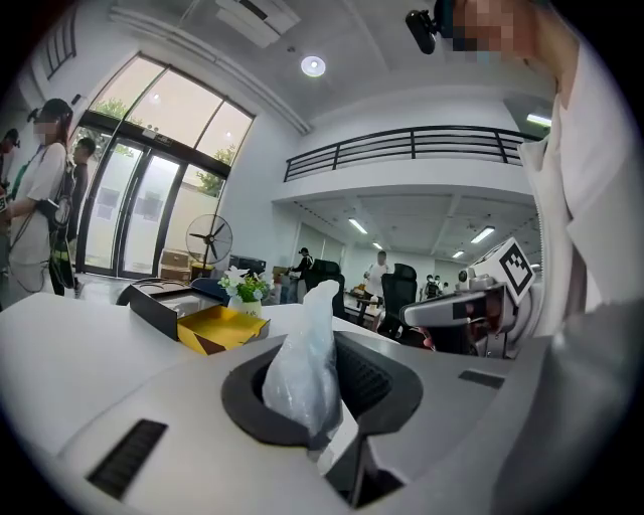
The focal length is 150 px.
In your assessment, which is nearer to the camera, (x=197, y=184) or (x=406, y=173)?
(x=406, y=173)

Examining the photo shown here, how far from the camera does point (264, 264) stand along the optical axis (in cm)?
292.0

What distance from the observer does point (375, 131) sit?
2488 millimetres

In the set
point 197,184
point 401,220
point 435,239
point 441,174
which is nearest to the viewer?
point 441,174

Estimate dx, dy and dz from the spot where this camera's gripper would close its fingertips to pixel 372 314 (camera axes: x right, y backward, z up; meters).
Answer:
(0.710, -1.783, -0.708)

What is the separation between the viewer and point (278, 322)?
560mm

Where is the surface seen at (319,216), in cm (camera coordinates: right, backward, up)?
(1.7, -500.5, 137.2)

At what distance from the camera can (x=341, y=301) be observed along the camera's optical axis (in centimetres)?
162.0

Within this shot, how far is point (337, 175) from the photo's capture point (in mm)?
2583

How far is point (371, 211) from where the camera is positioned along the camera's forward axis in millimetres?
3632

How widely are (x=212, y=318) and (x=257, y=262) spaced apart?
2.501 metres

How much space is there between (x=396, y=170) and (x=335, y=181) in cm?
108.2

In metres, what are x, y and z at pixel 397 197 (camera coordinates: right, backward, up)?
(1.547, -2.666, 1.174)

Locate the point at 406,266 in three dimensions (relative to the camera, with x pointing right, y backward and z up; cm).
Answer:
(91.4, -146.5, -9.1)

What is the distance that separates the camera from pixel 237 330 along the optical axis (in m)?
0.412

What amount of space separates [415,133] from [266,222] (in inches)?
146.40

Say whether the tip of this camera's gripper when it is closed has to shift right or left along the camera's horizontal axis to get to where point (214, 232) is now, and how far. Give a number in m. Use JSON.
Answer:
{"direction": "left", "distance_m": 1.644}

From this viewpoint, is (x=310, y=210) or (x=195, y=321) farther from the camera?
(x=310, y=210)

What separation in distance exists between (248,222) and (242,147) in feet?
5.907

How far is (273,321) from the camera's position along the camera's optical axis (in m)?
0.558

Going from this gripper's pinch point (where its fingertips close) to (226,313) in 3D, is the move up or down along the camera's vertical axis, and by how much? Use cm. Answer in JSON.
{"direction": "down", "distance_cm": 13.6}

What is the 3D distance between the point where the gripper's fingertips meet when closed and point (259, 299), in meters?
0.421

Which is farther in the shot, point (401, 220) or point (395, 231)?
point (395, 231)

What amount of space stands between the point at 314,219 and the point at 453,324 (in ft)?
16.580

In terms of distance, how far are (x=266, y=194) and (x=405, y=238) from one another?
465.9cm

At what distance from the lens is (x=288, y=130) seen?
3.602m

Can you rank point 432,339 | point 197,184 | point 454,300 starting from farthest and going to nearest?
1. point 197,184
2. point 432,339
3. point 454,300
